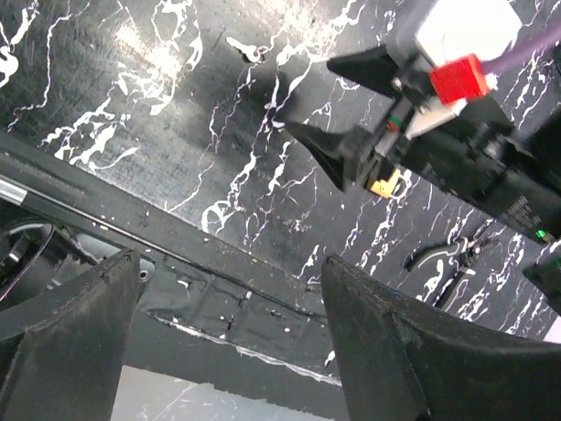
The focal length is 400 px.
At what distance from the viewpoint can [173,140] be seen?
1.139 feet

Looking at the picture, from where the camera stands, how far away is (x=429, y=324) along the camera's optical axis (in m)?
0.084

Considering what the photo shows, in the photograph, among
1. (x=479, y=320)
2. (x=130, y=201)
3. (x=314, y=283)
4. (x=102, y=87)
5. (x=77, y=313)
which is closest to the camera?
(x=77, y=313)

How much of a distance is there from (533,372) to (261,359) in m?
0.445

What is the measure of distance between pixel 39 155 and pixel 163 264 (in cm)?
14.9

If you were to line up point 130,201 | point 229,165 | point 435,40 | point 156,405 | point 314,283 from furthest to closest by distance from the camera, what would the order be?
point 314,283
point 156,405
point 229,165
point 130,201
point 435,40

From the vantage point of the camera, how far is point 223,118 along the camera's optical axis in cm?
36.6

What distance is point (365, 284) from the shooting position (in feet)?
0.365

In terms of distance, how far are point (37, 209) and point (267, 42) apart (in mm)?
252

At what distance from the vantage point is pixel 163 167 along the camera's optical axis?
34.9cm

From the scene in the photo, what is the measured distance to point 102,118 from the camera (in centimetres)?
31.2

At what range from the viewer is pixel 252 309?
44.3 centimetres

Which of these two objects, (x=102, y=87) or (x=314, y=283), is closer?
(x=102, y=87)

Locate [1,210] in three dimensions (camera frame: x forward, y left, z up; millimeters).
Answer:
(290, 222, 0)

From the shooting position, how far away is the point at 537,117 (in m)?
0.603

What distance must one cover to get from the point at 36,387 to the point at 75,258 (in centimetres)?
17.0

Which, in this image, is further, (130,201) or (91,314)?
(130,201)

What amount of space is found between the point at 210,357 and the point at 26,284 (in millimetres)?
272

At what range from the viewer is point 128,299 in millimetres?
131

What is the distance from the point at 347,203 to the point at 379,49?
0.195 meters

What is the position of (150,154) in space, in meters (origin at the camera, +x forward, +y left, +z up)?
(0.340, 0.115, 0.050)

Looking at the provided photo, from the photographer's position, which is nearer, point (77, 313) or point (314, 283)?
point (77, 313)

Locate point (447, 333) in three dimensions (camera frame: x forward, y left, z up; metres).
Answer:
(0.077, -0.031, -0.023)
